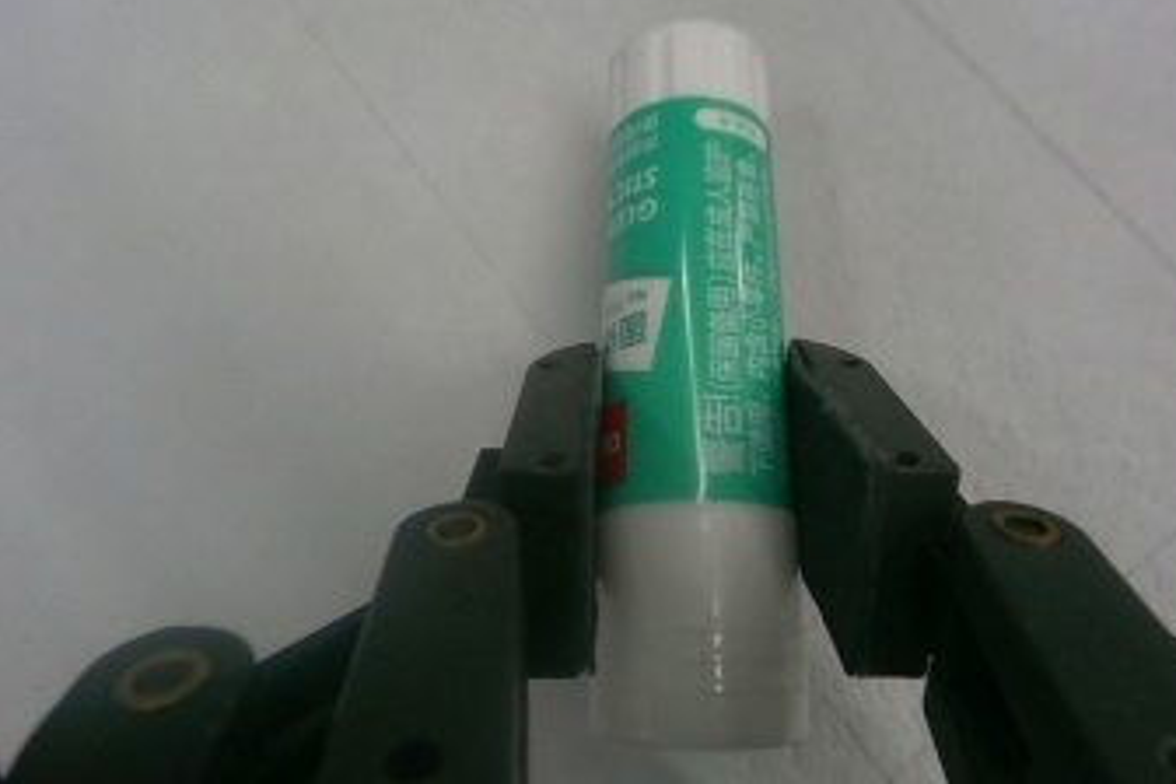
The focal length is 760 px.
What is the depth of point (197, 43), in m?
0.143
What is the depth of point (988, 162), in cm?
13.4
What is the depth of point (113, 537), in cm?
12.4
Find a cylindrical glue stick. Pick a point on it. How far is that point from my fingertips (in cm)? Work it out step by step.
Where the fingertips would meet: at (685, 407), depth ≈ 11.2 cm
Cylindrical glue stick: at (701, 666), depth ≈ 7.9 cm
Forward = object depth − fingertip depth = 7.9 − 11.2 = -3.3 cm
Right of the fingertips ≈ -0.1 cm
Down from the fingertips ≈ 2.5 cm
Total distance = √(forward² + right² + down²) = √((-3.3)² + (-0.1)² + 2.5²) = 4.1 cm
